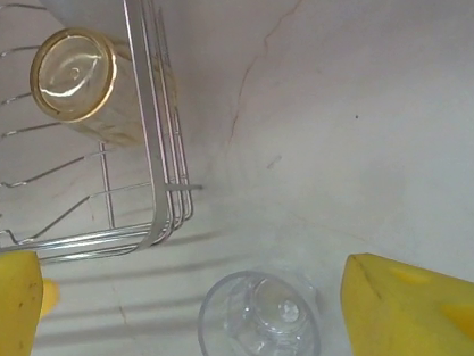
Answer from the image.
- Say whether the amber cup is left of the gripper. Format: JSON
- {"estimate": true}
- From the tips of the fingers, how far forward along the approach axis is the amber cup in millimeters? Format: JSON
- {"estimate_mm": 166}
